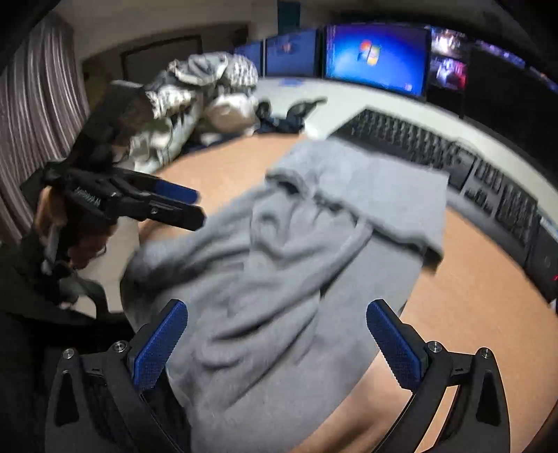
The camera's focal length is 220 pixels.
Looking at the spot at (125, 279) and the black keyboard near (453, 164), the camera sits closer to the spot at (125, 279).
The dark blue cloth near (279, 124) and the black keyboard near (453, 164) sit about 0.357m from each other.
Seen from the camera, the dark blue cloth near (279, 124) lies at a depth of 0.425m.
